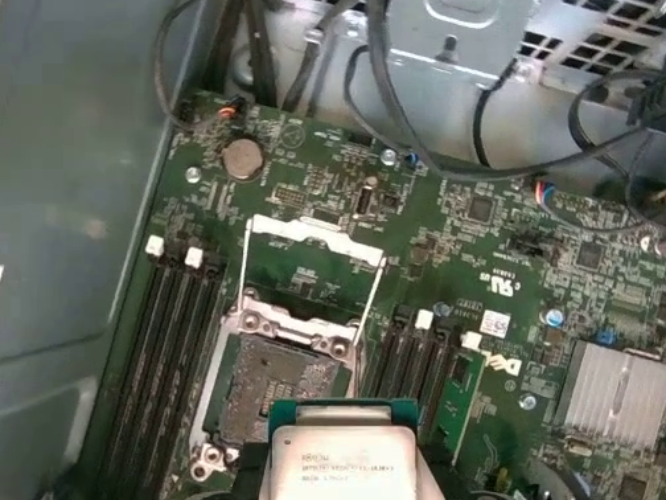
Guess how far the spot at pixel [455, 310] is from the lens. 26.5 centimetres.
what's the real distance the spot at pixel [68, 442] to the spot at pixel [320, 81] 23.1 centimetres.
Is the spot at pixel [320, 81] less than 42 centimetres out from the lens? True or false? True.
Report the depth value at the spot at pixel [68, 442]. 26.0 centimetres.
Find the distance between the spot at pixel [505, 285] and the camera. 26.5 centimetres.
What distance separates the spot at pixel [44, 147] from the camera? 17.3 centimetres.
